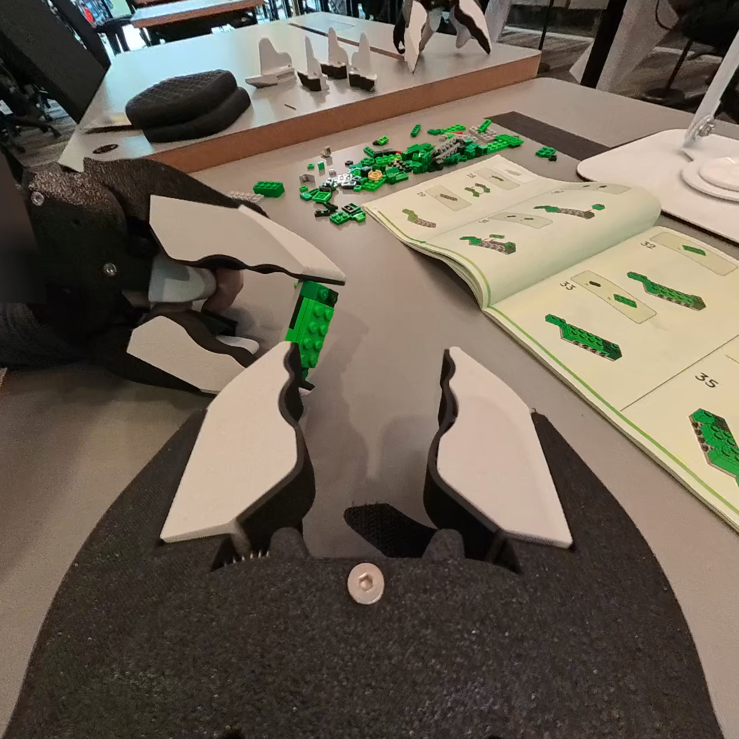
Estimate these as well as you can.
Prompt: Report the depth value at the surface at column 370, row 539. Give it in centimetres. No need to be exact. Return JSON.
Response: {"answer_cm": 14}

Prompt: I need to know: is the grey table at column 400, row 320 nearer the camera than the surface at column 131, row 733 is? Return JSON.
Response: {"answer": false}

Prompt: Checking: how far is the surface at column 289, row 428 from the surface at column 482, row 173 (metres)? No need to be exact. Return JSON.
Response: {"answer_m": 0.38}

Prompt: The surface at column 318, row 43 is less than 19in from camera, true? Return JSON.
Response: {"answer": false}

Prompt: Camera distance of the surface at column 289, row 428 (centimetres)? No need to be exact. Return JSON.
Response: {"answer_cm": 8}

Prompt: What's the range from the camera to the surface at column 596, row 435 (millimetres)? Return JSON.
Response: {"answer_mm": 163}

